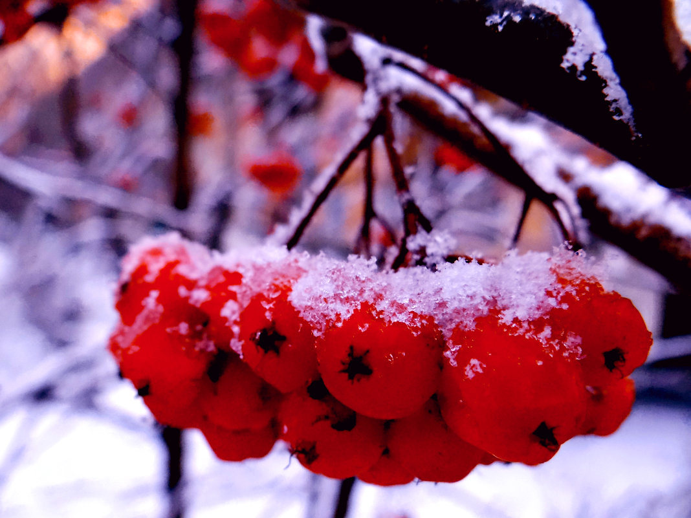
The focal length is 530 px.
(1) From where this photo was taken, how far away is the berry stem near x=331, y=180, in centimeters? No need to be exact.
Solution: The camera is 4 cm from the berry stem near x=331, y=180.
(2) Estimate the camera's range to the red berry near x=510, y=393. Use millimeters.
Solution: Approximately 31 mm.
